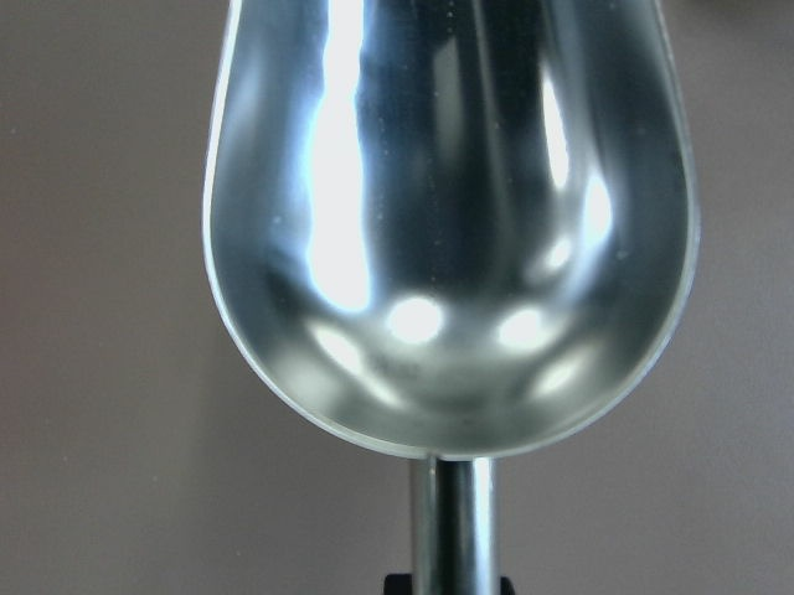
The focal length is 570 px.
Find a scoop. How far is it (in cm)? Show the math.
Pixel: (450, 210)
Endpoints: (215, 297), (685, 297)
Size in the image = 685 − 215 = 470 px
Real size ≈ 10.7 cm
Depth = focal length × real size / size in the image = 570 × 10.7 / 470 = 13.0 cm
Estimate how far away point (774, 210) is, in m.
0.25
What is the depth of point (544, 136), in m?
0.13
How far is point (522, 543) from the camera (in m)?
0.27
